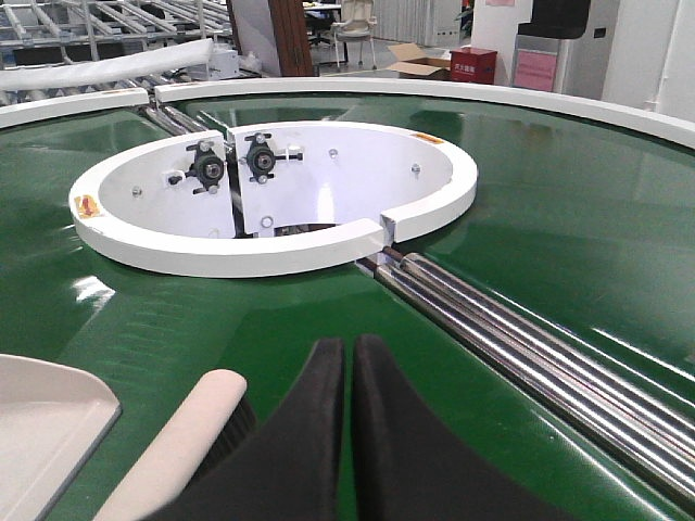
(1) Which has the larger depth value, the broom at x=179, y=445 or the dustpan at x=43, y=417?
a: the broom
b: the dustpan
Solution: b
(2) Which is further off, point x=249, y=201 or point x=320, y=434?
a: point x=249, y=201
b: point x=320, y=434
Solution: a
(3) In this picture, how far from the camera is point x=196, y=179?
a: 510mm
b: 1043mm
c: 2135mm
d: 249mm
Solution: b
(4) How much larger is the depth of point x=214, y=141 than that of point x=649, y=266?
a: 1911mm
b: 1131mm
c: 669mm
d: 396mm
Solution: d
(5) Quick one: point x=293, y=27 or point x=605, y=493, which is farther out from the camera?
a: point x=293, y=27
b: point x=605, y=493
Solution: a
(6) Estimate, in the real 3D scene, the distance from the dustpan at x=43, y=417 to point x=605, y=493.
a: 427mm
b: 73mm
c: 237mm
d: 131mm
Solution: a
